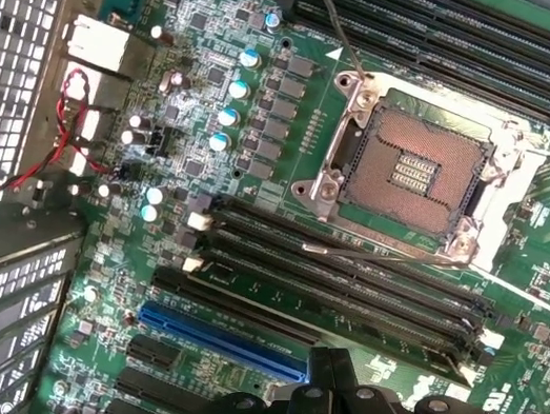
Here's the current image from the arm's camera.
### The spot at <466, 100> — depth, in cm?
19.1 cm

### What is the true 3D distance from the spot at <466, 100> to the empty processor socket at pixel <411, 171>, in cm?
4.2 cm

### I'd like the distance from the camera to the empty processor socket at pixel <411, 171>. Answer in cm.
19.7 cm

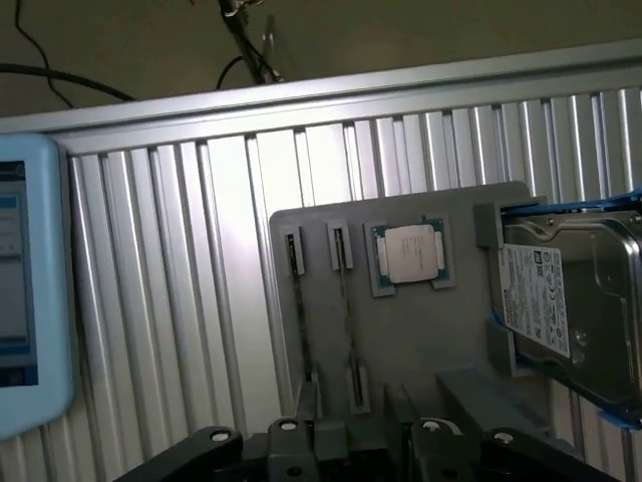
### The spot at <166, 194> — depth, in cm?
31.8 cm

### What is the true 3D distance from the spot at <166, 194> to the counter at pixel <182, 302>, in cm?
8.9 cm

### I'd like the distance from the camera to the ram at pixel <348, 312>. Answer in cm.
31.1 cm

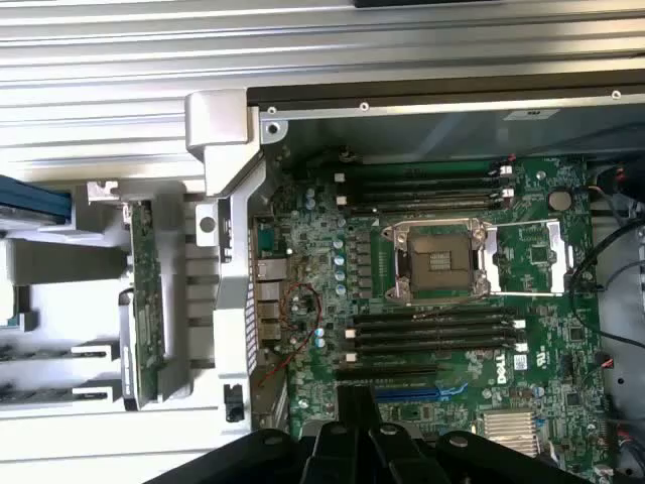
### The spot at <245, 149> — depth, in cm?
21.7 cm

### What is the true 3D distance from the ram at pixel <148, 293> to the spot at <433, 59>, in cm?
34.0 cm

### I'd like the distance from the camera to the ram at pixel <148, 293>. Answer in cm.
32.5 cm

